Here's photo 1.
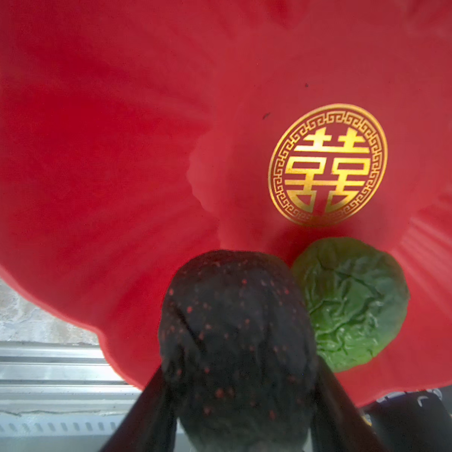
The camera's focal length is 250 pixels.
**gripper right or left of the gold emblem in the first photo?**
Left

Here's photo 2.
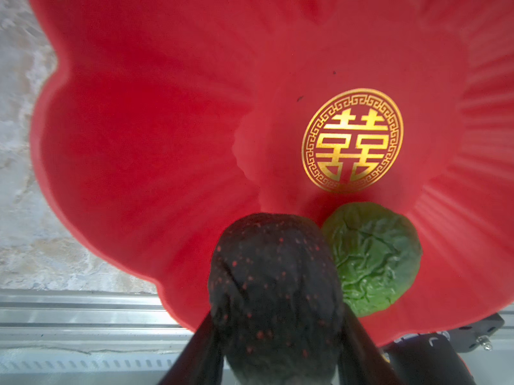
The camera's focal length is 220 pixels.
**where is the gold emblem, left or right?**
Right

